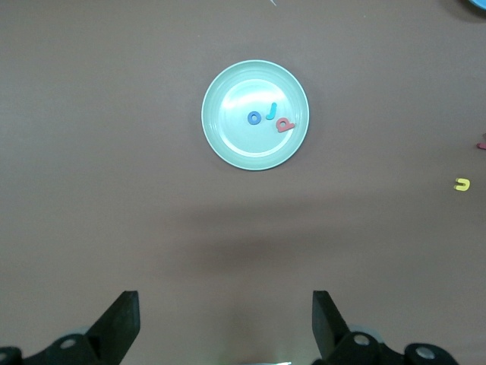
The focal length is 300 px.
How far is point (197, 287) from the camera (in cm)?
62.9
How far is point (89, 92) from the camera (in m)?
0.57
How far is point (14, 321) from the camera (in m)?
0.66
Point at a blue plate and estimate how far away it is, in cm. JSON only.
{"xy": [255, 106], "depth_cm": 55.5}
